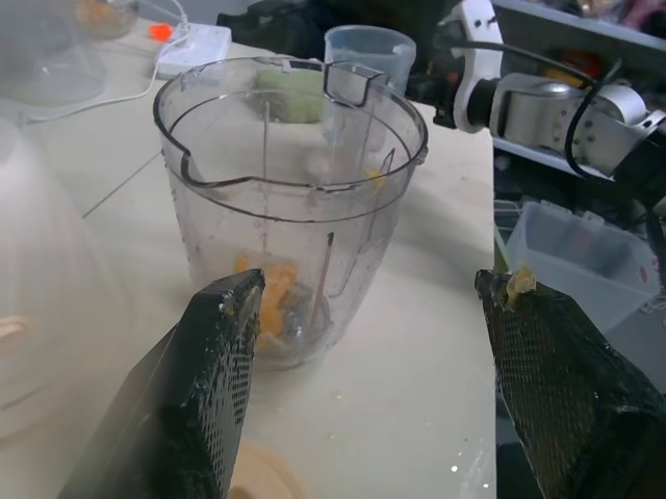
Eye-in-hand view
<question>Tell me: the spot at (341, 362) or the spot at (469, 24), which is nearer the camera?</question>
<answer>The spot at (341, 362) is the nearer one.</answer>
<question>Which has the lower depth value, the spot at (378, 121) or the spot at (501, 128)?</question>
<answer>Pretty sure it's the spot at (378, 121).</answer>
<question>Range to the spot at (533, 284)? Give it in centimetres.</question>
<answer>8.2 centimeters.</answer>
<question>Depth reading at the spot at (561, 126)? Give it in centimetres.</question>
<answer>It's about 33.8 centimeters away.</answer>
